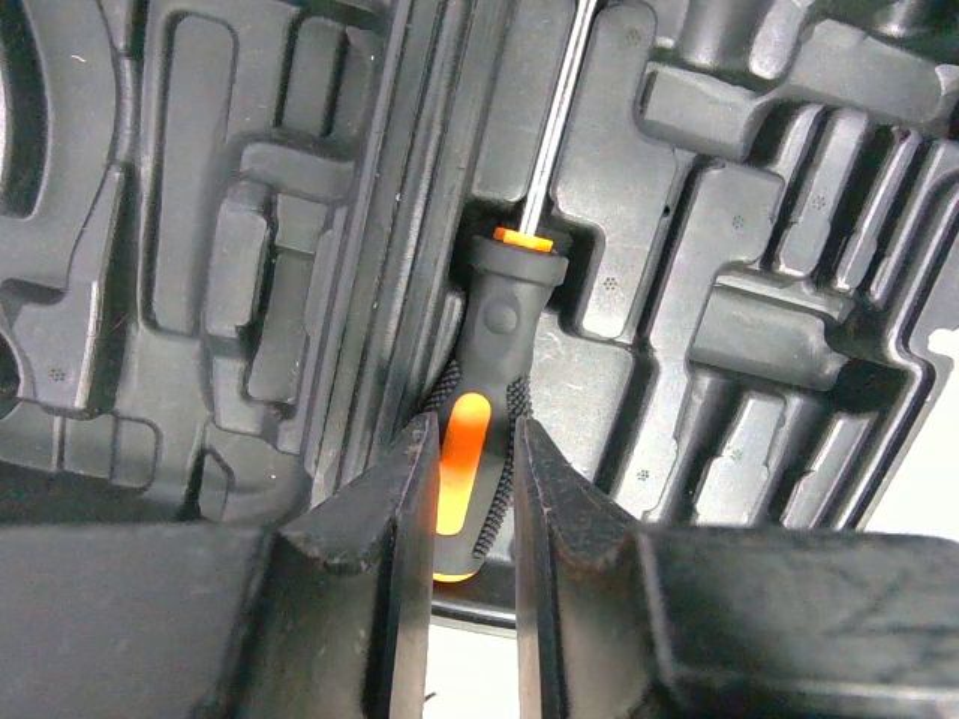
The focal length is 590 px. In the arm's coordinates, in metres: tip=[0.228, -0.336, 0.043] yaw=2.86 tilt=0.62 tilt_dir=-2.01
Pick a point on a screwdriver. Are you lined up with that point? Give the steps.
Screwdriver: pixel (481, 393)
Spot straight below the gripper: (472, 429)
Gap right in the picture ≈ 0.002 m
Gap up in the picture ≈ 0.011 m
Picture right, in the arm's axes = (cos(yaw), sin(yaw)) = (cos(2.86), sin(2.86)) = (-0.961, 0.278)
Picture up, in the arm's axes = (-sin(yaw), cos(yaw)) = (-0.278, -0.961)
Move = gap right * picture right + gap up * picture up = 0.002 * (-0.961, 0.278) + 0.011 * (-0.278, -0.961) = (-0.005, -0.010) m
Target = tip + move = (0.228, -0.336) + (-0.005, -0.010) = (0.223, -0.346) m
Length of the move = sqrt((-0.005)^2 + (-0.010)^2) = 0.011 m
Lined up (within 0.02 m)? 0.011 < 0.02, so yes
